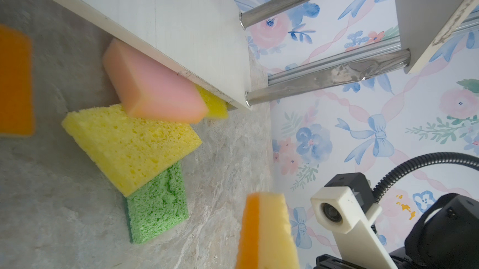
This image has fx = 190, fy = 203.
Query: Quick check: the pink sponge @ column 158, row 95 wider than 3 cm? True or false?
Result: true
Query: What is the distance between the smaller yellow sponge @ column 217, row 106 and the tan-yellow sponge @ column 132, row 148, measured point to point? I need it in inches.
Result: 7.8
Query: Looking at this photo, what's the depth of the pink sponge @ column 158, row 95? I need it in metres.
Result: 0.197
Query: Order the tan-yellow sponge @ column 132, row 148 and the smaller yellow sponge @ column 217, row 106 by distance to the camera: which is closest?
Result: tan-yellow sponge
